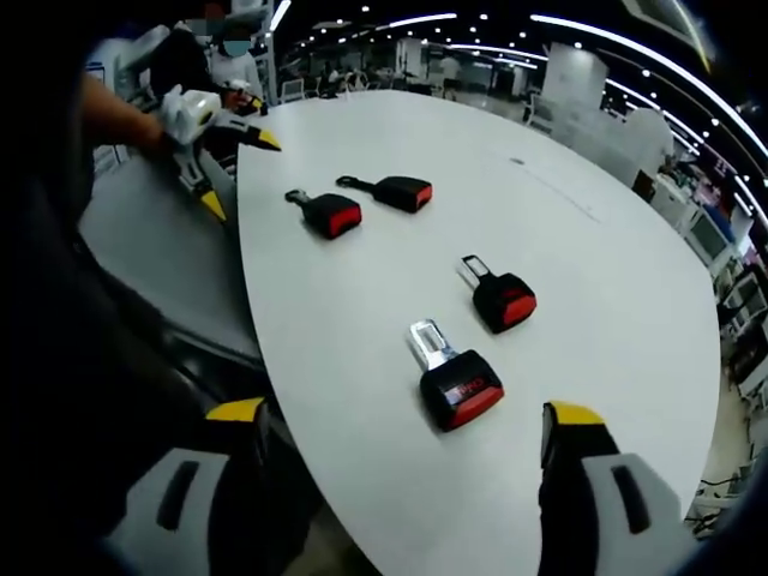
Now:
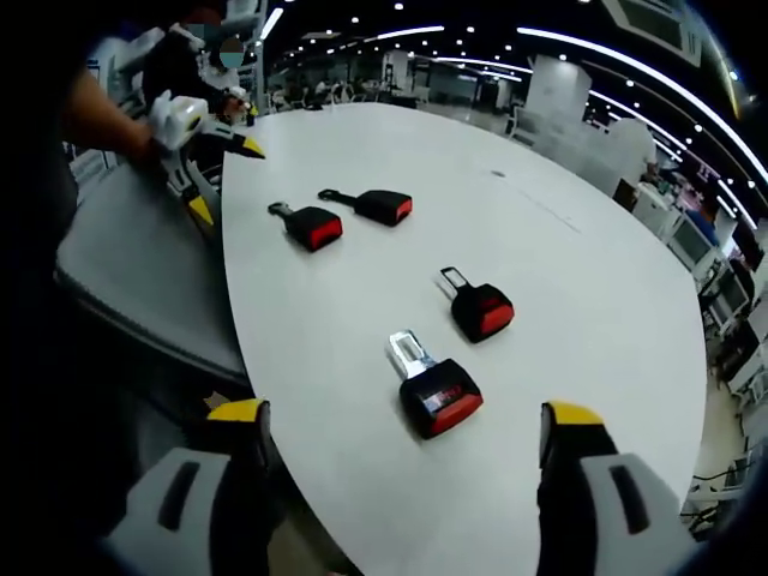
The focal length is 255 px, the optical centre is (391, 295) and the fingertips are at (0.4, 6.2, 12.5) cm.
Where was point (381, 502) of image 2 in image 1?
[397, 495]
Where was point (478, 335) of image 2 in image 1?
[500, 325]
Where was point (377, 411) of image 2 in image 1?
[397, 402]
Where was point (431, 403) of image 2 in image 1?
[452, 396]
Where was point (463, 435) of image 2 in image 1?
[483, 428]
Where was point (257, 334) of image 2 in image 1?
[274, 321]
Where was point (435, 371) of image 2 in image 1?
[456, 362]
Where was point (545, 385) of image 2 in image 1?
[564, 380]
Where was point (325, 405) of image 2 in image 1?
[344, 395]
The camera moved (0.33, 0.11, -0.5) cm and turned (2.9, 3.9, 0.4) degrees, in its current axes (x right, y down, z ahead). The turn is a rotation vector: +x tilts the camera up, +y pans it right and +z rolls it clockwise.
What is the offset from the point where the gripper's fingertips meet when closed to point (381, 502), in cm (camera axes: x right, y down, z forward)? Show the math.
In image 1: (397, 495)
Lens distortion: too large to triangulate
Estimated depth ~ 13.1 cm
Right of the camera ~ -0.7 cm
Down from the camera ~ 14.1 cm
Offset = (right, down, depth) - fingertips = (-0.7, 14.1, 13.1) - (0.4, 6.2, 12.5) = (-1.1, 7.9, 0.6) cm
Between the fingers? no
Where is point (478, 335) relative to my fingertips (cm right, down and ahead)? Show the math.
In image 1: (500, 325)
Lens distortion: small
Without the rotation = (500, 325) rotated by (-2.9, -3.9, -0.4) degrees = (481, 337)
Disparity in x = 481 - 478 = 3 px, too small to triangulate
Estimated depth ~ 21.7 cm
Right of the camera ~ 7.8 cm
Down from the camera ~ 3.6 cm
Offset = (right, down, depth) - fingertips = (7.8, 3.6, 21.7) - (0.4, 6.2, 12.5) = (7.4, -2.6, 9.2) cm
Between the fingers? no
